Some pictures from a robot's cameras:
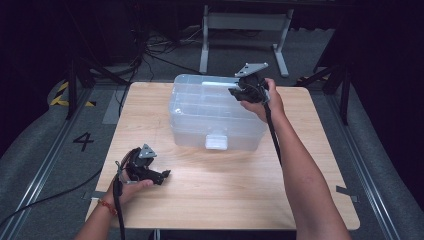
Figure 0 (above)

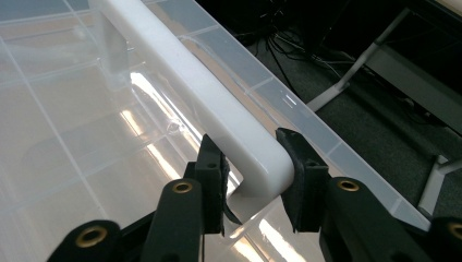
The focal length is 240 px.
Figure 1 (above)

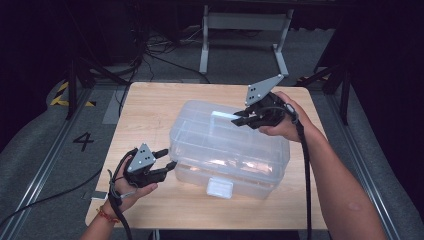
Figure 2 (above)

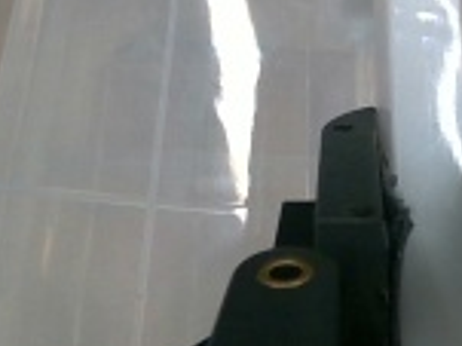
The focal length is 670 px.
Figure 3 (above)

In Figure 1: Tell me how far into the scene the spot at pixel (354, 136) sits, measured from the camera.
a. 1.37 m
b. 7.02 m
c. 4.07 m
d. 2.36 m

a

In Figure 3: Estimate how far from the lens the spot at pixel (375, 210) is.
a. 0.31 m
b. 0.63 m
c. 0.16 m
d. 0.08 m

d

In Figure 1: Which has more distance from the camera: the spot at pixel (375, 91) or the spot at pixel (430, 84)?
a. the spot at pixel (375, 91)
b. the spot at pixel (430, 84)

a

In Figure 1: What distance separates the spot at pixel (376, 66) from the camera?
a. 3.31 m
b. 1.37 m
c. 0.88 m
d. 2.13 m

b

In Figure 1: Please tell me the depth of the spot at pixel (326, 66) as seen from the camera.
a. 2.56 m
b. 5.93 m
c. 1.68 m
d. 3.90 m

c

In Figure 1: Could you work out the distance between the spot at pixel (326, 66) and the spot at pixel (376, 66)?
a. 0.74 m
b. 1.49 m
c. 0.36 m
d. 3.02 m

c

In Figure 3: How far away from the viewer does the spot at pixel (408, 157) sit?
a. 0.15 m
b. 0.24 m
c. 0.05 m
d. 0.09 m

d

